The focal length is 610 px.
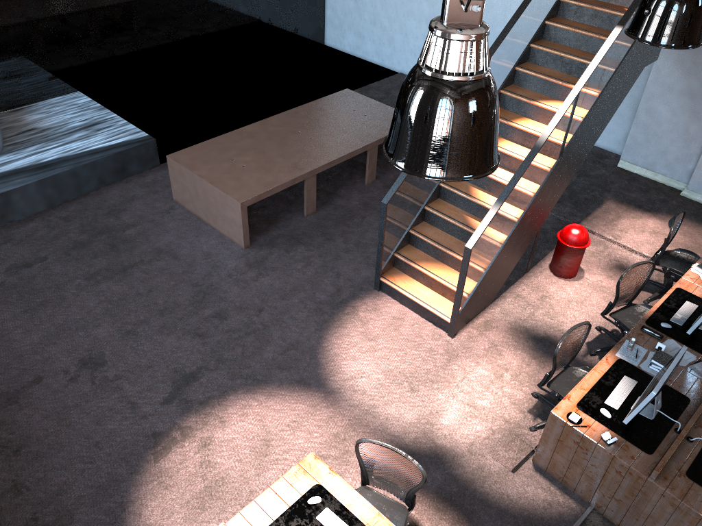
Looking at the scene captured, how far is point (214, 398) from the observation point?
20.1ft

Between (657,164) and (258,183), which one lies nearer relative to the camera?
(258,183)

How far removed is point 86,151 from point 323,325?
4.78 meters

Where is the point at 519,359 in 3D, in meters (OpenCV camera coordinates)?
(1.85, 1.07, 6.70)

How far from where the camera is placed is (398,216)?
23.3 feet

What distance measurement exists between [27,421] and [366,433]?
324cm

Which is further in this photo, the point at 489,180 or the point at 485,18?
the point at 485,18

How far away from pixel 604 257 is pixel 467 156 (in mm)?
6837

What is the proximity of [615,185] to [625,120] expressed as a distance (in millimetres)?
1349

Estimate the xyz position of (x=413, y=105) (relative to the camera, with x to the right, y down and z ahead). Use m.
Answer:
(0.21, -0.54, 2.08)

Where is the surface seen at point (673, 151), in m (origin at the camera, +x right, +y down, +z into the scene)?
(5.10, -1.76, 9.61)

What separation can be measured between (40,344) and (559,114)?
19.8 ft

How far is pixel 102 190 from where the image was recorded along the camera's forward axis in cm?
905

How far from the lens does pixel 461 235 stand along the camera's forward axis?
7.25 meters

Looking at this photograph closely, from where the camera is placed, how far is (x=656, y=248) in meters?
8.45

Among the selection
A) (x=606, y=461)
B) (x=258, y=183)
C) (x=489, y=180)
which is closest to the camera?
(x=606, y=461)

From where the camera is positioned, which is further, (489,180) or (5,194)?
(5,194)

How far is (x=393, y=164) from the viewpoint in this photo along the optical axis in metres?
2.21

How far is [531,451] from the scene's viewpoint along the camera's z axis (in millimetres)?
5746

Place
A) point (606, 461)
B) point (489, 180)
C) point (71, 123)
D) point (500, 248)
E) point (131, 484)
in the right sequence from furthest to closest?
point (71, 123)
point (489, 180)
point (500, 248)
point (131, 484)
point (606, 461)

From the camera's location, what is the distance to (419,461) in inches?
222

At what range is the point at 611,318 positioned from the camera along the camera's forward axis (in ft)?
23.9

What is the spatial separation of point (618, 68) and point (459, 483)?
4879mm
